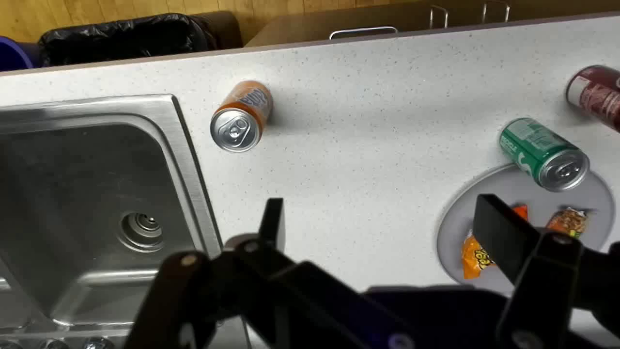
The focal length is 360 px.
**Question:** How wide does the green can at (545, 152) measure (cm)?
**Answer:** For the green can at (545, 152), the width is 6cm.

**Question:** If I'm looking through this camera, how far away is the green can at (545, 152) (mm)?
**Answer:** In this image, the depth of the green can at (545, 152) is roughly 399mm.

